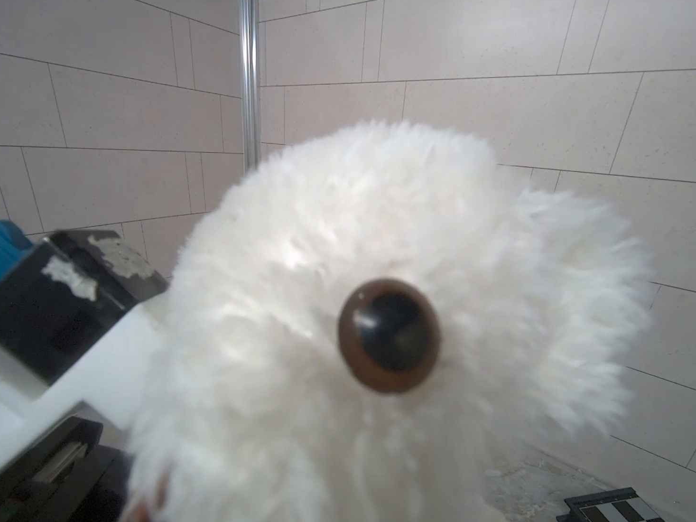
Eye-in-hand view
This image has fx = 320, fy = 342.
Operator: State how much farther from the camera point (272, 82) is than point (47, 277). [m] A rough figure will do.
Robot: 0.76 metres
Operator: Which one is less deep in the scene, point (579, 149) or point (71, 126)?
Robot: point (579, 149)
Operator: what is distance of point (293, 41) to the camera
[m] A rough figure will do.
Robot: 0.78 metres
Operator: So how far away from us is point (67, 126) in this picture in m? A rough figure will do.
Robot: 0.56 metres
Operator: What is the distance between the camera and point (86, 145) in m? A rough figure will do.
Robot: 0.59 metres
